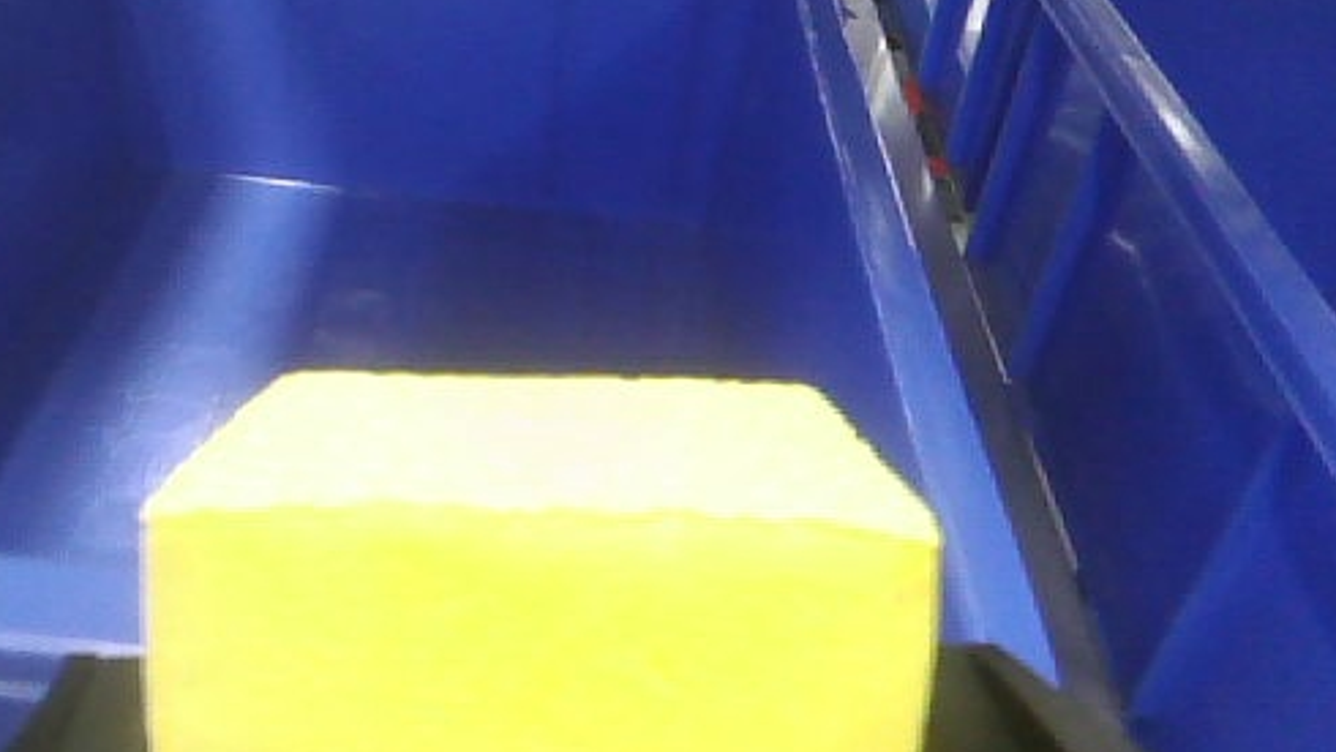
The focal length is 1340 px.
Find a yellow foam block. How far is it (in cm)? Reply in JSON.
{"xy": [541, 671], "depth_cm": 7.7}
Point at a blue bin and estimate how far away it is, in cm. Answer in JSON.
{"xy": [208, 118], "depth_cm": 70.2}
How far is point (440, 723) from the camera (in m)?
0.078
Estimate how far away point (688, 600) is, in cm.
7.7
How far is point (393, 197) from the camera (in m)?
0.718
